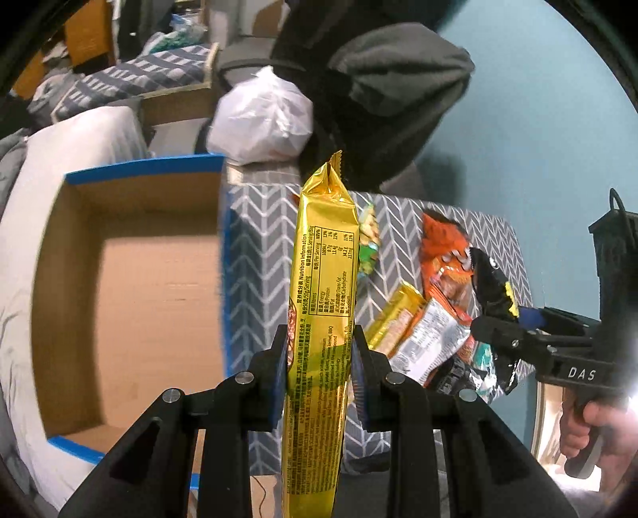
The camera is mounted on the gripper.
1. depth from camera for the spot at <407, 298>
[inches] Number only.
12
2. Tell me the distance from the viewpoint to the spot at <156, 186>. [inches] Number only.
9
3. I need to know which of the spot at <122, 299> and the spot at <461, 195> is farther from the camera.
spot at <461, 195>
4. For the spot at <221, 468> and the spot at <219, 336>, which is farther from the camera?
spot at <219, 336>
